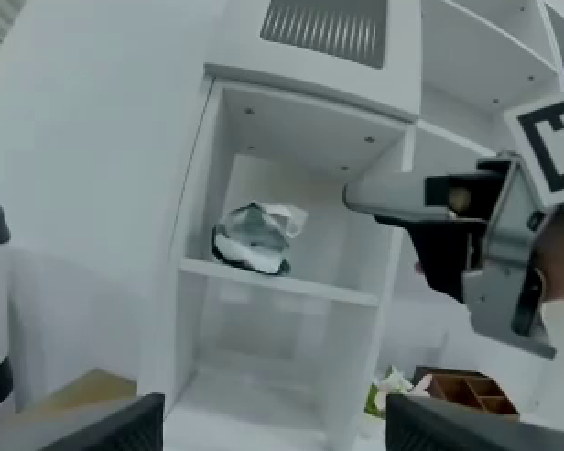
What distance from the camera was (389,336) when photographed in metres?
0.586

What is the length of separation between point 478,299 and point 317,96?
312 mm

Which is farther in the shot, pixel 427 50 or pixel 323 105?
pixel 427 50

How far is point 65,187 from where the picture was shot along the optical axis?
639 millimetres

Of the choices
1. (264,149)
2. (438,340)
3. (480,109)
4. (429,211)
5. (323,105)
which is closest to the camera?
(429,211)

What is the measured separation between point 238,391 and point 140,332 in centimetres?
30.5

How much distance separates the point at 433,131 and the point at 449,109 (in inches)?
16.26

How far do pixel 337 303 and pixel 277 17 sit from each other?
1.559 feet

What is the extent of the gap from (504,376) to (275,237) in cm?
78.7

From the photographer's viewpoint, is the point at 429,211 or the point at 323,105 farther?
the point at 323,105

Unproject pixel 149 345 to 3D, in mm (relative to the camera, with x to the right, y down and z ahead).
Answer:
(-164, 144, 297)

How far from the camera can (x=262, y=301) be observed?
61.4cm

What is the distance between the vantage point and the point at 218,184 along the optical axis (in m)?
0.457

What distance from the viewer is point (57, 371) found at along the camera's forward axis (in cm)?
56.2

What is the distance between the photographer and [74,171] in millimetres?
647

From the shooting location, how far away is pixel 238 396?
0.438 meters

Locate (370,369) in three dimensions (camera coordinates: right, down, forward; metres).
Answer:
(0.116, 0.181, 0.314)

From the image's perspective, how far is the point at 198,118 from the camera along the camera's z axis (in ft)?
1.122

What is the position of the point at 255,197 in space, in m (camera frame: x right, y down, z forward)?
(-0.058, -0.063, 0.610)

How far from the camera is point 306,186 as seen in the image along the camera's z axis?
2.043ft

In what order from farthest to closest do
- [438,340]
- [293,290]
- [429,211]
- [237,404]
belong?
1. [438,340]
2. [237,404]
3. [293,290]
4. [429,211]

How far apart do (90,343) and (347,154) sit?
0.747 meters

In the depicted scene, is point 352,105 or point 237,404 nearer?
point 352,105
